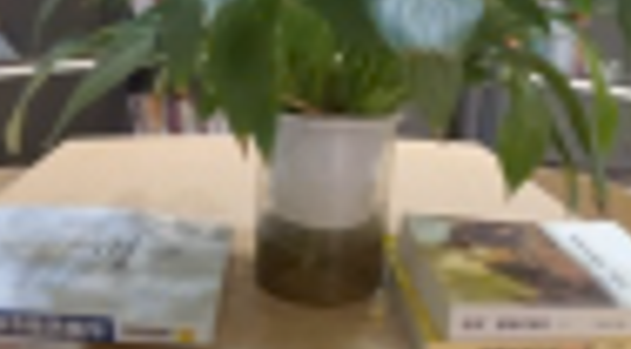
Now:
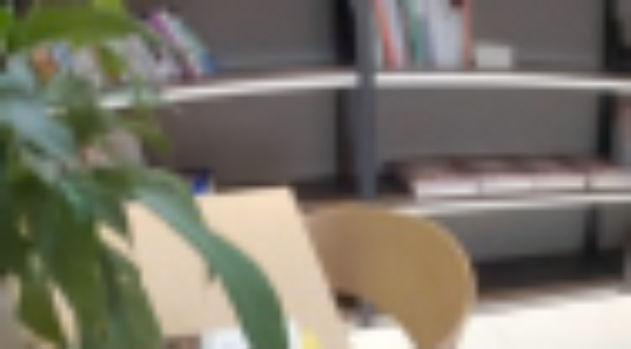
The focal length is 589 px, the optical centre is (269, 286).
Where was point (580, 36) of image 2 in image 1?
out of view
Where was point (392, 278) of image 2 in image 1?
hidden
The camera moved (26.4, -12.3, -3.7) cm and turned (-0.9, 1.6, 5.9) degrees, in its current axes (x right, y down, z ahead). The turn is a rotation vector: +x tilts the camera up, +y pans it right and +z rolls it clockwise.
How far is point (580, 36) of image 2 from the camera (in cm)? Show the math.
Same point in image 1: out of view, so can't triangulate
Depth: about 184.9 cm
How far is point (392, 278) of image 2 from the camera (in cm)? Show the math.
Same point in image 1: hidden, so can't triangulate
Depth: about 89.8 cm
